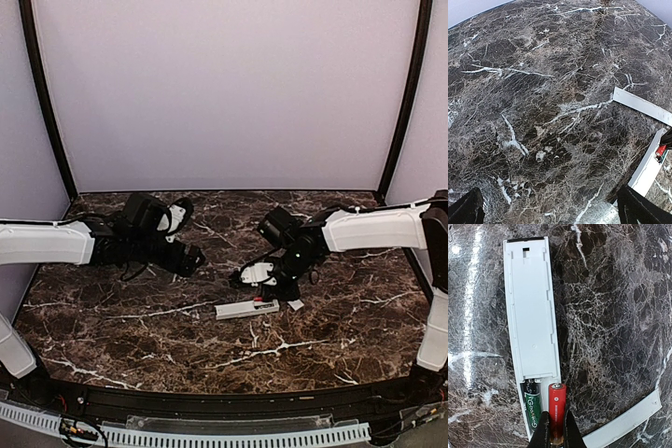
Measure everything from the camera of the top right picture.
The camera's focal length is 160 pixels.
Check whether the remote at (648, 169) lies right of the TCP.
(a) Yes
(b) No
(a) Yes
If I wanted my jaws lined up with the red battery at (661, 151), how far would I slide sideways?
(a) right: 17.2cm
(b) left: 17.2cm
(a) right: 17.2cm
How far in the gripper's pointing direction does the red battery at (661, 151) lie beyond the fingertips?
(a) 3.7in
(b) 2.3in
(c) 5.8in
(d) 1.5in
(a) 3.7in
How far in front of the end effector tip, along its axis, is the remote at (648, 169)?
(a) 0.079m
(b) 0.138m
(a) 0.079m
